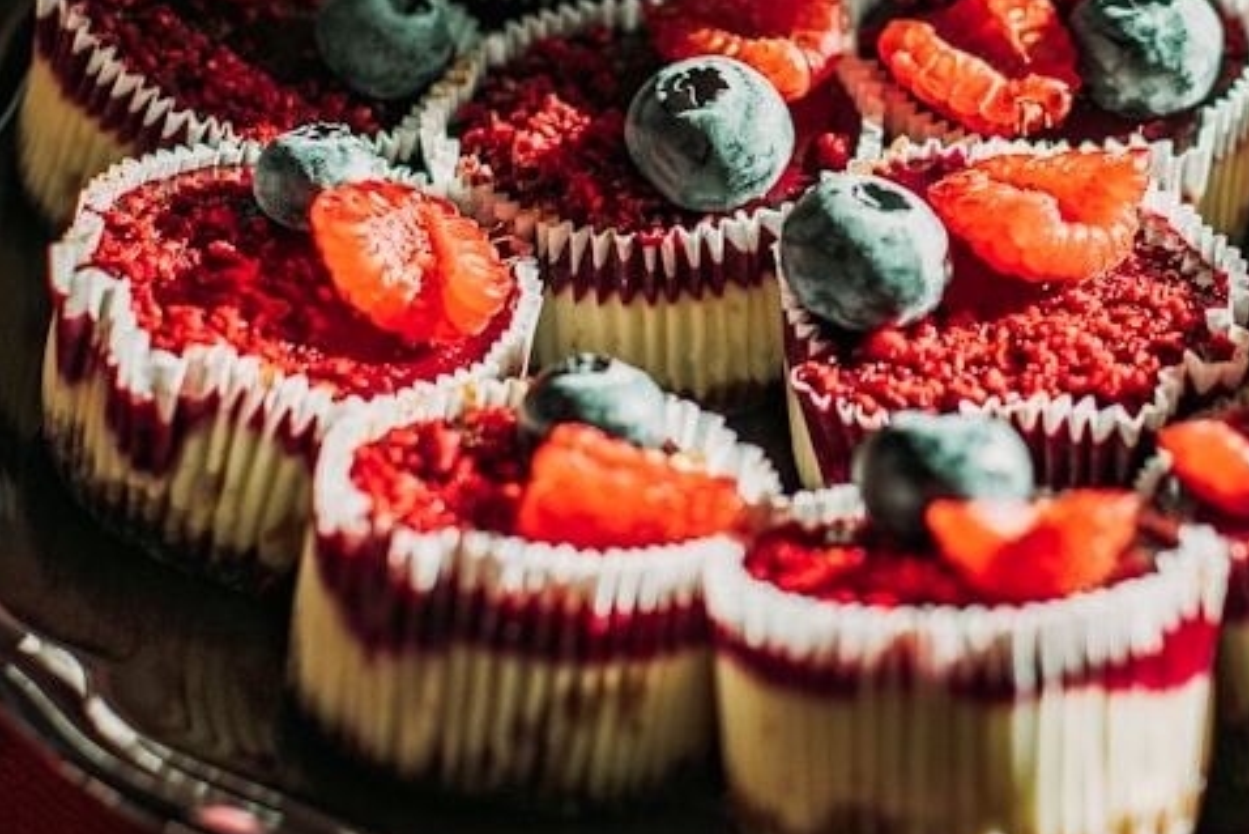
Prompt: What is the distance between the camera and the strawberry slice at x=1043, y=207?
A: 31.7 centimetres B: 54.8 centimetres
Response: B

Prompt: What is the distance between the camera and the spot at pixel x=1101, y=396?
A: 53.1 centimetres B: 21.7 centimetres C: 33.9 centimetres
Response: A

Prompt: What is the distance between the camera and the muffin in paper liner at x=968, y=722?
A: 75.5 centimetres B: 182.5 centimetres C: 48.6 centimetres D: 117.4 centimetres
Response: C

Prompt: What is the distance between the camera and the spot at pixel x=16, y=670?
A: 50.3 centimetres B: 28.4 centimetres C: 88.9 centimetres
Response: A

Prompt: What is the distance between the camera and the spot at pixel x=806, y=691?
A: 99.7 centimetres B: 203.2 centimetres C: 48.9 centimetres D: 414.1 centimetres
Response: C

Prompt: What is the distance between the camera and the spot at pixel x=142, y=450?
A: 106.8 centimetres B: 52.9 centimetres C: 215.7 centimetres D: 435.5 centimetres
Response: B

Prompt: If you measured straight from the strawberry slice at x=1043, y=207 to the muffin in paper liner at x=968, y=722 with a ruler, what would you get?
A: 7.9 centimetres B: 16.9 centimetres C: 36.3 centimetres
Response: A

